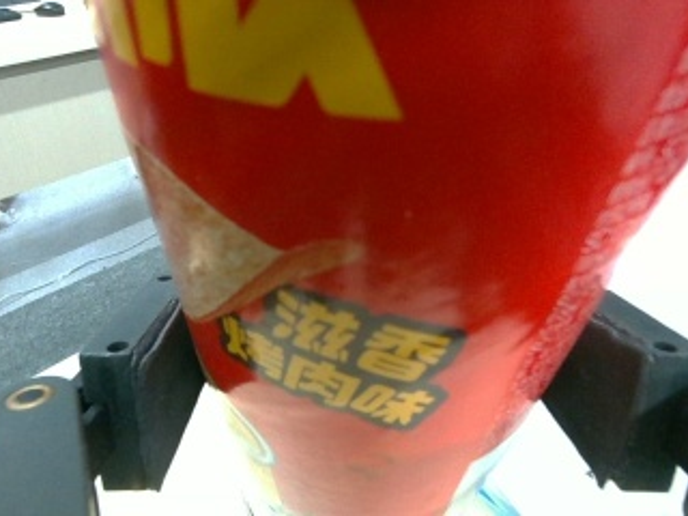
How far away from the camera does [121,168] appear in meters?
2.192

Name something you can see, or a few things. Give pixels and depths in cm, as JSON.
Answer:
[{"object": "can", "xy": [388, 213], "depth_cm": 4.2}]

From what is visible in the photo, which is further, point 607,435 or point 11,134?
point 11,134

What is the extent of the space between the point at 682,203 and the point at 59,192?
7.524 ft

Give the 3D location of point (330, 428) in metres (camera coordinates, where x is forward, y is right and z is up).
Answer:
(0.063, -0.002, -0.023)

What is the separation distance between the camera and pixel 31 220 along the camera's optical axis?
185.3cm

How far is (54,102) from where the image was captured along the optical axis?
52.82 inches

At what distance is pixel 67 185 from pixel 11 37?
0.918 meters

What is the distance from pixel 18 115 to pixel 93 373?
1576mm

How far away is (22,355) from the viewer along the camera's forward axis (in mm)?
1290

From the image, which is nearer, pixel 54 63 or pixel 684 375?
pixel 684 375

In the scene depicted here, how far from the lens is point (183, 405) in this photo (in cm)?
8.3

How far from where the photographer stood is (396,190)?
4.0cm

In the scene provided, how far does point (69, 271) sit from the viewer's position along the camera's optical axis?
1.591m

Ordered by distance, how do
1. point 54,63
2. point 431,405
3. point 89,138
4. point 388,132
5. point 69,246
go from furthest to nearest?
point 69,246
point 89,138
point 54,63
point 431,405
point 388,132

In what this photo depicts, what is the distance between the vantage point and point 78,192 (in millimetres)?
2024

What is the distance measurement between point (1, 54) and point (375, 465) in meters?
1.574

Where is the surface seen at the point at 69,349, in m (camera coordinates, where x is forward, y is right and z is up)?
(1.317, -0.794, -0.265)
